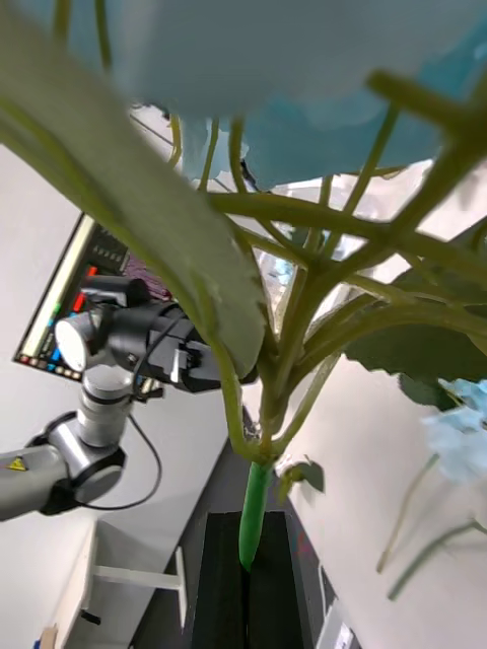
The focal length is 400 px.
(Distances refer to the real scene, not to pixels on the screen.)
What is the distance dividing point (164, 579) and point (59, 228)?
2.479 meters

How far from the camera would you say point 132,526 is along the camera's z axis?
9.745 feet

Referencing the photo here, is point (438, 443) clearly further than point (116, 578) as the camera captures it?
No

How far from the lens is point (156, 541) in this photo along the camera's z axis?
308.0 centimetres

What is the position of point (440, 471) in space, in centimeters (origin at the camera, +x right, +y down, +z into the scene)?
(23.4, 16.8, 45.6)

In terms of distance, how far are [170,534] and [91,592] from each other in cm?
73.7

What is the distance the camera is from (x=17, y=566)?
9.027ft

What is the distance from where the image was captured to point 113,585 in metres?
3.076

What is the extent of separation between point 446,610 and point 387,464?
6.67 inches

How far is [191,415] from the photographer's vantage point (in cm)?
278.7

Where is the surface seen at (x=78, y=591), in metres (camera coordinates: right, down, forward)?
(-1.016, 1.694, 2.508)

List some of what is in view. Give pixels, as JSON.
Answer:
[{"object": "green stem", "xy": [251, 507]}]

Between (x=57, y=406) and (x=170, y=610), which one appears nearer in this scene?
(x=57, y=406)

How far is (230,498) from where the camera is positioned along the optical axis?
102.13 inches

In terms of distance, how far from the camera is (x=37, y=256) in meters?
2.194

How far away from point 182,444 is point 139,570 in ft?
3.891

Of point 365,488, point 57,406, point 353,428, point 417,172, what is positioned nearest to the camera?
point 365,488

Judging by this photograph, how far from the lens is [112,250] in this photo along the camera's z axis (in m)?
2.138
